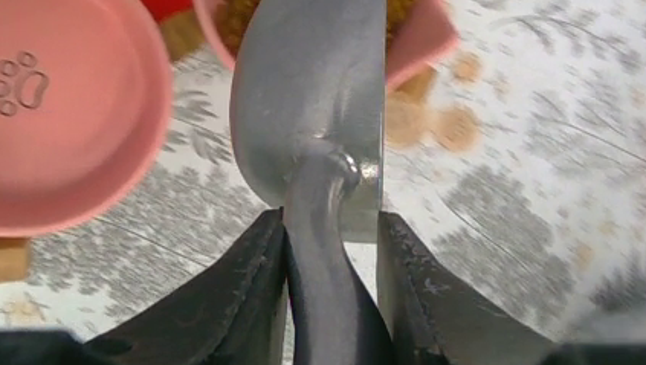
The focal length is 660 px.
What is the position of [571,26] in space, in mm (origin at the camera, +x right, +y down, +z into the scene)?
(168, -105, 432)

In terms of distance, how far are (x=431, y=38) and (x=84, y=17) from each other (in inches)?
6.59

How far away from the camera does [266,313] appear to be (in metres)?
0.10

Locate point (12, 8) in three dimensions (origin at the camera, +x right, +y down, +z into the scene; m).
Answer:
(-0.140, -0.079, 0.296)

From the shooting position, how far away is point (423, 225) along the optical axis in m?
0.42

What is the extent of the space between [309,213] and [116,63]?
0.21m

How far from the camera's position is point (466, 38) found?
406mm

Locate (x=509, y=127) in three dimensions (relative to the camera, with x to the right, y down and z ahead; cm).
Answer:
(12.3, -3.7, 42.7)

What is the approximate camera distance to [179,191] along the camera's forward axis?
36.1 centimetres

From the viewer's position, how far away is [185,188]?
1.187 ft

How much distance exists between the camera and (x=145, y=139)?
303 millimetres

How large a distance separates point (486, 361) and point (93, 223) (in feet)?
1.02

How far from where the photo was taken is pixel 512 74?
42.1cm

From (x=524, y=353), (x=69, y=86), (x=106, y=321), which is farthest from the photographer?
(x=106, y=321)

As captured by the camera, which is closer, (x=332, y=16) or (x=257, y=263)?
(x=257, y=263)

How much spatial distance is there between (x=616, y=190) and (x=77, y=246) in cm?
36.0

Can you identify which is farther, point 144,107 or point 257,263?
point 144,107

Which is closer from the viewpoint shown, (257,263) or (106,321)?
(257,263)

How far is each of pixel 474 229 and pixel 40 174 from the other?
0.26m

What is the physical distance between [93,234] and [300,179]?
233 millimetres

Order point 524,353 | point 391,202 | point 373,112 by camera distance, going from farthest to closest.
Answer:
point 391,202, point 373,112, point 524,353

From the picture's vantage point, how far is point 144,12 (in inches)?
11.34

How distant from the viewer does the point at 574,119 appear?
44.4 cm
